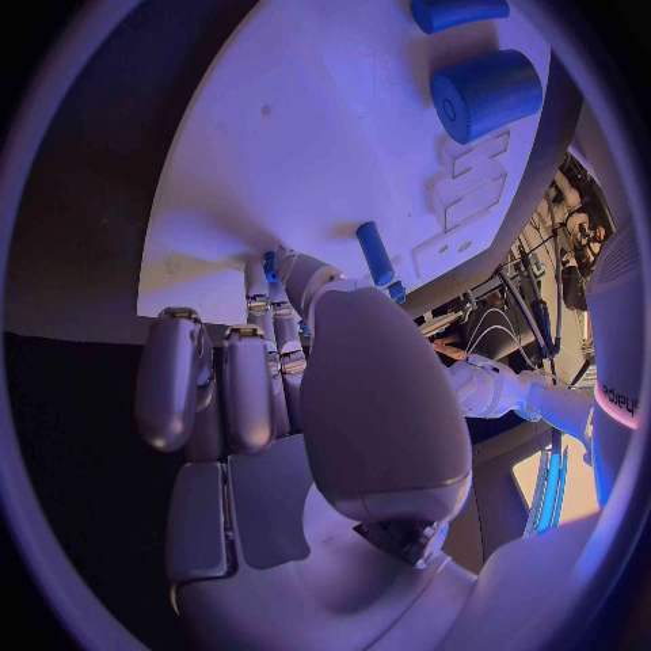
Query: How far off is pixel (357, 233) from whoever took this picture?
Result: The camera is 13.6 centimetres from pixel (357, 233).
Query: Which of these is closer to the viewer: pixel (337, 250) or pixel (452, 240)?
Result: Should be pixel (337, 250).
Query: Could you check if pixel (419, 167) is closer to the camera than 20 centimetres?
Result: Yes.
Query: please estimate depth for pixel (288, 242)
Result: I'd estimate 13.7 centimetres.
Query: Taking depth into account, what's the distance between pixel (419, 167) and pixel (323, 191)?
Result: Roughly 7.3 centimetres.
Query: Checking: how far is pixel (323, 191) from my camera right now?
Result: About 10.5 centimetres from the camera.
